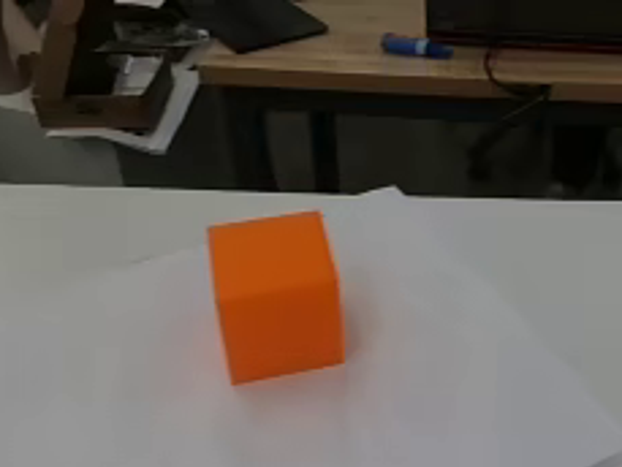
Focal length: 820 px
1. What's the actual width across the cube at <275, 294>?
5.0 cm.
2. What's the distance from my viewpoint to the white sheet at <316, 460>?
32.7 cm.
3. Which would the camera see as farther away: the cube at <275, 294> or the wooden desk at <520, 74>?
The wooden desk.
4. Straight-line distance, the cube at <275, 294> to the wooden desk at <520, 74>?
97.4 cm.
